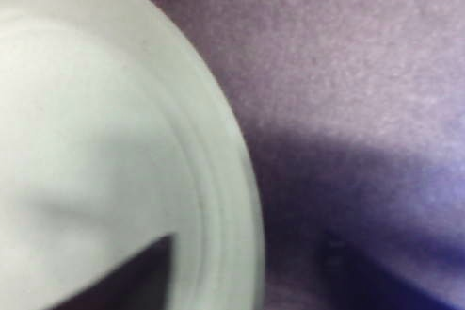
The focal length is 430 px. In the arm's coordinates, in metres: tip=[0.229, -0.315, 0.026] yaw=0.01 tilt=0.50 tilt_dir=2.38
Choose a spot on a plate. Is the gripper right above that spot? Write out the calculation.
Plate: pixel (62, 140)
Where the gripper would land: (251, 243)
Offset right in the picture ≈ -0.072 m
Offset up in the picture ≈ 0.034 m
Picture right, in the arm's axes = (cos(yaw), sin(yaw)) = (cos(0.01), sin(0.01)) = (1.000, 0.010)
Picture up, in the arm's axes = (-sin(yaw), cos(yaw)) = (-0.010, 1.000)
Move = offset right * picture right + offset up * picture up = -0.072 * (1.000, 0.010) + 0.034 * (-0.010, 1.000) = (-0.072, 0.033) m
Goal = tip + move = (0.229, -0.315) + (-0.072, 0.033) = (0.157, -0.282) m
Length of the move = sqrt((-0.072)^2 + 0.033^2) = 0.079 m
Lined up (within 0.02 m)? 0.079 >= 0.02, so no
